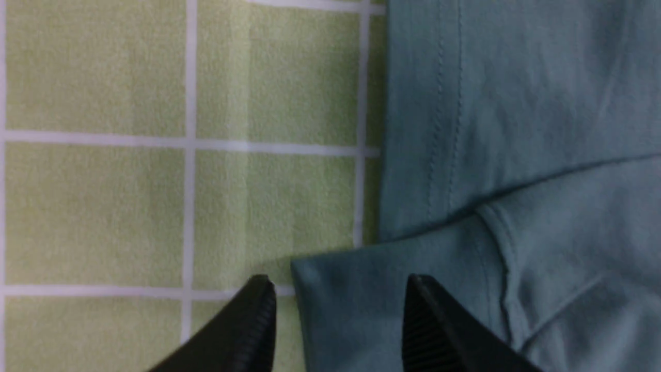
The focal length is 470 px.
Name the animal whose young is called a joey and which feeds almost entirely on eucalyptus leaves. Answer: the koala
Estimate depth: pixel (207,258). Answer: 130 mm
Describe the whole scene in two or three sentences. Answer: A close-up view shows a crumpled blue-grey cloth with stitched seams lying on a yellow-green surface patterned with a grid of pale lines. Two dark, blurry gripper fingers reach in from the bottom edge, on either side of a corner of the cloth.
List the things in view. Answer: blue-grey cloth, yellow-green checked surface, two dark gripper fingers
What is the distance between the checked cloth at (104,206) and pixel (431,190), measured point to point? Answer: 92 mm
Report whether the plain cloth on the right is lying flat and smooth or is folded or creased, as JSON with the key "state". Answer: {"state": "folded or creased"}
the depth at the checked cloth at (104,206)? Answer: 126 mm
